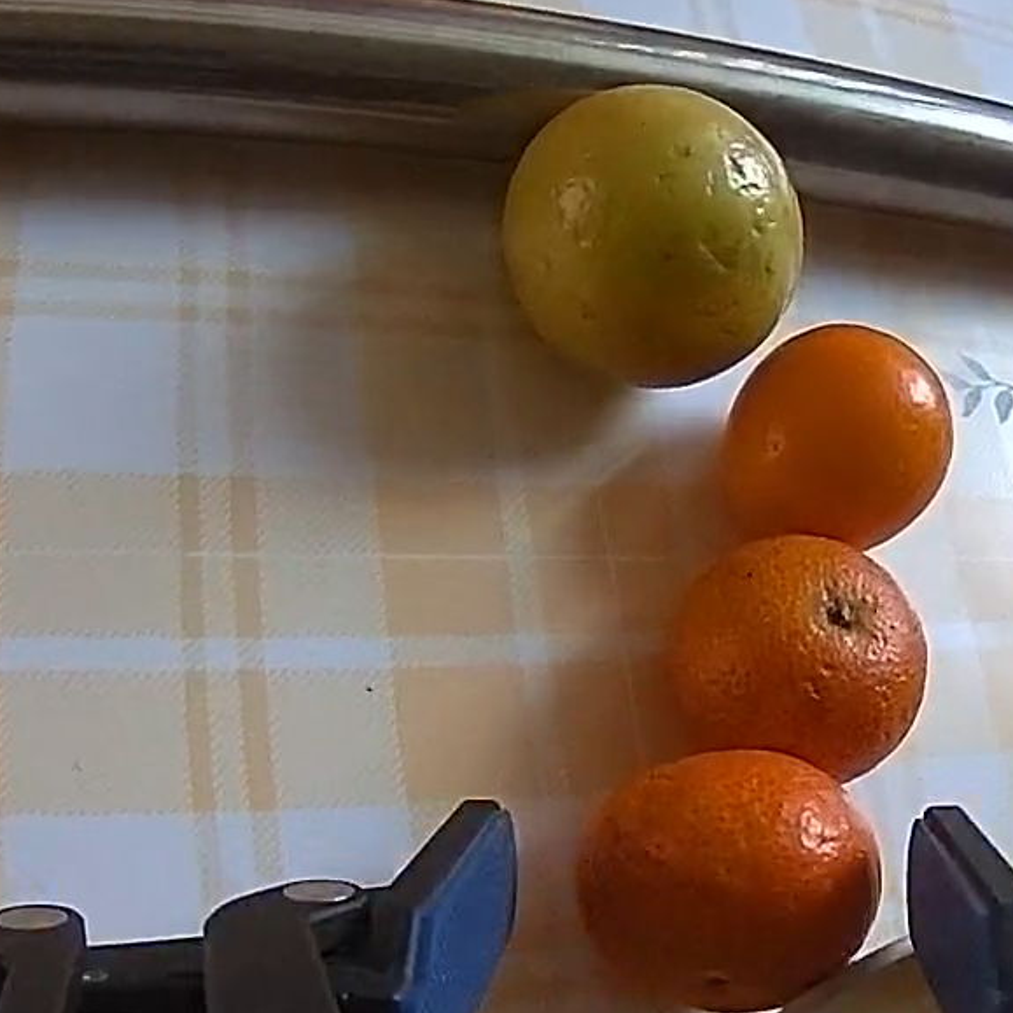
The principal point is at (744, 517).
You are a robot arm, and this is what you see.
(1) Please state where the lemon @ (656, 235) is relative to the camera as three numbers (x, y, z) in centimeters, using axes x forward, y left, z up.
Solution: (18.5, 0.7, 4.1)
